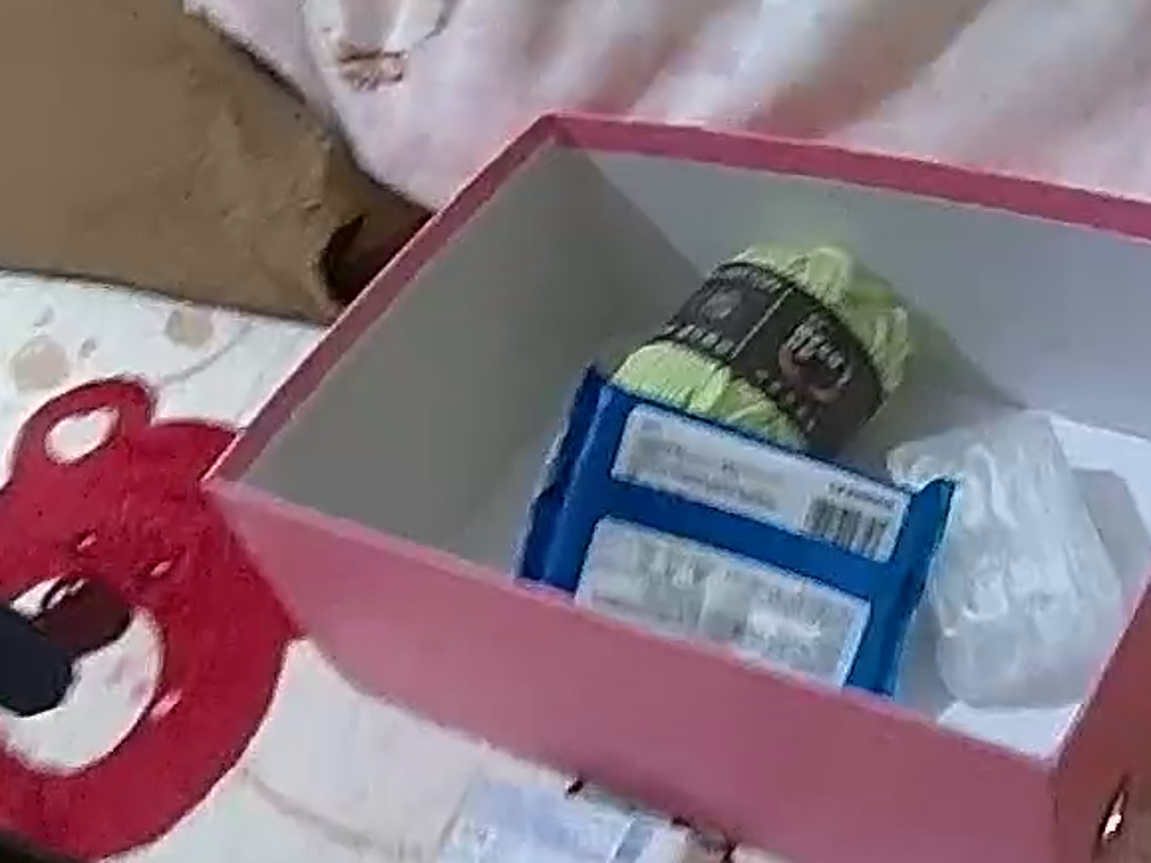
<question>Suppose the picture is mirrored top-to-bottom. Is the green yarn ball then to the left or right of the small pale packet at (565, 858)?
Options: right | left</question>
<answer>right</answer>
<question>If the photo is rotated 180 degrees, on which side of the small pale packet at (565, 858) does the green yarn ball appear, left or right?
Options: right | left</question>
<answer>left</answer>
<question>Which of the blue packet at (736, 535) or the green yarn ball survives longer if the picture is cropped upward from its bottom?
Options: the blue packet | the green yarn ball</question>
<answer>the green yarn ball</answer>
